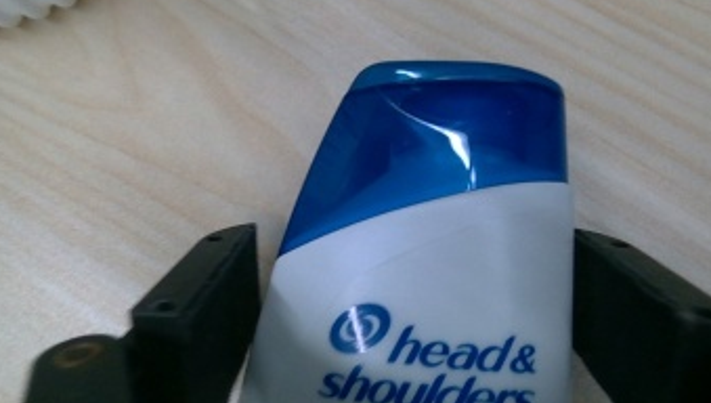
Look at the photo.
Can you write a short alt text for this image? A robot gripper holds a head & shoulders bottle over a pale wooden surface.
Depth check: which is nearer the camera, the bottle at (x=424, y=315) or the point at (x=540, y=66)? The bottle at (x=424, y=315).
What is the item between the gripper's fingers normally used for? Washing hair
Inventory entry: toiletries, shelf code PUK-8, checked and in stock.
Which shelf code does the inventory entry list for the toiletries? The entry lists shelf code PUK-8.
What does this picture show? A white and blue shampoo bottle sits between two dark gripper fingers above a light wood-grain surface.
